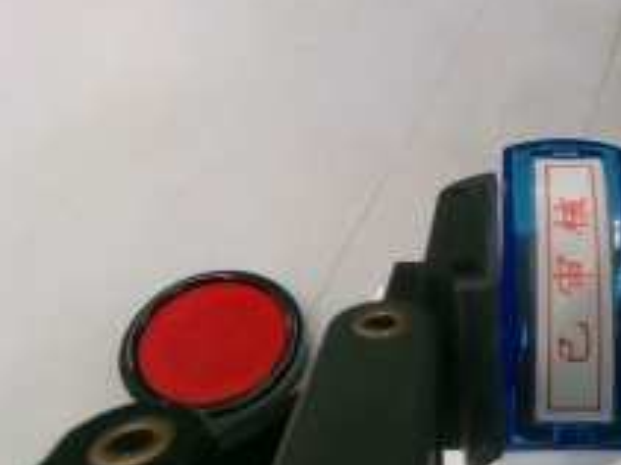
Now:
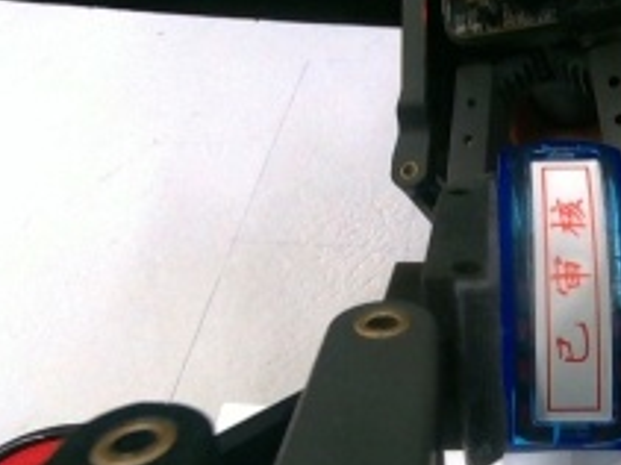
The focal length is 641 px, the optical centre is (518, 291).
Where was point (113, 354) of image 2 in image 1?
[289, 218]
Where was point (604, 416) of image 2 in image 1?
on the gripper
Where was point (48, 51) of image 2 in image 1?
out of view
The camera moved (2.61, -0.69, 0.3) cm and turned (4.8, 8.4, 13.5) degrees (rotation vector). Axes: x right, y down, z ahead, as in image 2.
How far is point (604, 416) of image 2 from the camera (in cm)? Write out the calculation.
In image 1: it moves with the camera, so can't triangulate
Depth: about 9.0 cm
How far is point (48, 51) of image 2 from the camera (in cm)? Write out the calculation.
In image 1: out of view, so can't triangulate
Depth: about 43.9 cm
